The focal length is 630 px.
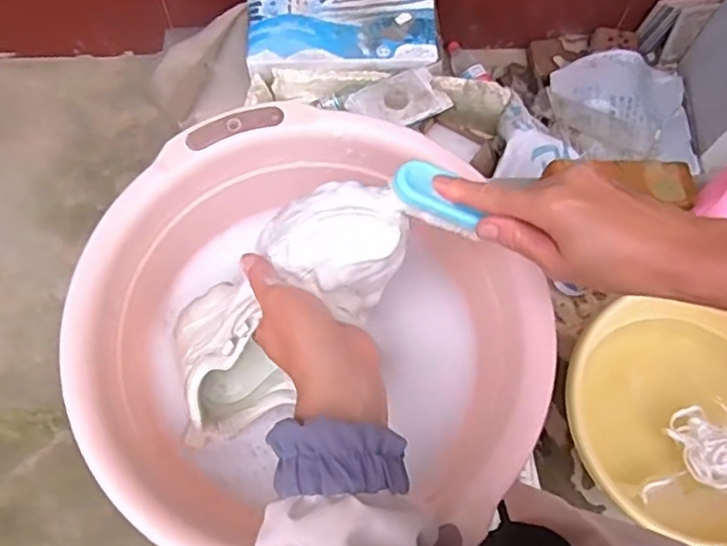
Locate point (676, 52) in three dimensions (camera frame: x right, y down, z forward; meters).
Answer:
(0.794, -0.560, 1.642)

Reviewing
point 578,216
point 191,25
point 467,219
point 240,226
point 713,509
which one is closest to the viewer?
point 578,216

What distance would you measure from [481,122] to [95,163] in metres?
0.982

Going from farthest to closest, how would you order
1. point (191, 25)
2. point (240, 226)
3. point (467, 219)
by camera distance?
point (191, 25) → point (240, 226) → point (467, 219)

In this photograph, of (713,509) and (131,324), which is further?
(713,509)

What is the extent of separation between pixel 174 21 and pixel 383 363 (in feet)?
4.346

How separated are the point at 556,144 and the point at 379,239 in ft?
3.154

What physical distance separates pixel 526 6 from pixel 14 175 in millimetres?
1379

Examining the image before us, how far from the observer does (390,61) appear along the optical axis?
137.5 cm

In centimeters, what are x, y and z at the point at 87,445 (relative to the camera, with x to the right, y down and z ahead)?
(-19.5, 12.1, 44.0)

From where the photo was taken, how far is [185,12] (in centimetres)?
156.1

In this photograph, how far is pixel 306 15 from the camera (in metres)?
1.414

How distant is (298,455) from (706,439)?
31.31 inches

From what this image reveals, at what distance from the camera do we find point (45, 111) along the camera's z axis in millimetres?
1636

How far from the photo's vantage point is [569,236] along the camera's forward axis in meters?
0.390

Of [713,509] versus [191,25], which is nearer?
[713,509]

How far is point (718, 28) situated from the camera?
4.875ft

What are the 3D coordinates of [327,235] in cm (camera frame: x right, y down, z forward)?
(-2.6, -2.7, 45.3)

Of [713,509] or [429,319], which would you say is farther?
[713,509]

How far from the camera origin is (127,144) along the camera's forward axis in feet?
5.432

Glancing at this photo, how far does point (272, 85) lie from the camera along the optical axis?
1405mm

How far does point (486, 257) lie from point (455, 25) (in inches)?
51.68

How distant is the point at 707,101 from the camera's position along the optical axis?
5.008 feet
